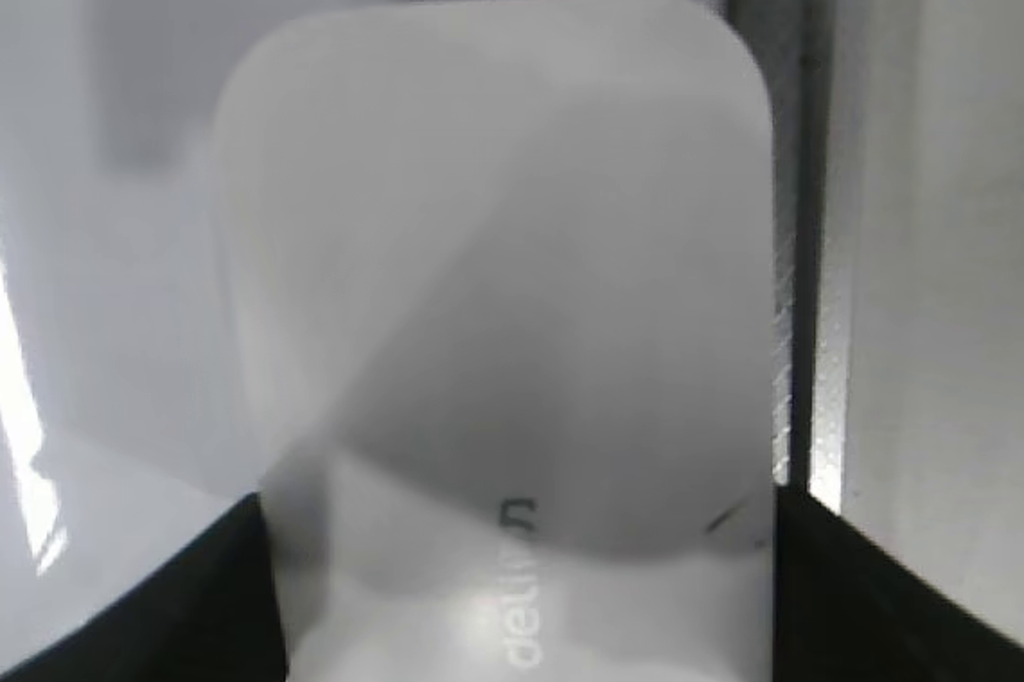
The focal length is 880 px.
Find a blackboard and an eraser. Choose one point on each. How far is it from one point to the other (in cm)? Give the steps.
Blackboard: pixel (76, 232), depth ≈ 12.7 cm
Eraser: pixel (509, 413), depth ≈ 9.9 cm
Gap across the image ≈ 6.7 cm
Depth gap = 12.7 − 9.9 = 2.8 cm
Total distance = √(gap across the image² + depth gap²) = √(6.7² + 2.8²) = 7.3 cm
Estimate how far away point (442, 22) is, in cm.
9.3
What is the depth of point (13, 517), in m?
0.142
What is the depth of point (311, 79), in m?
0.095
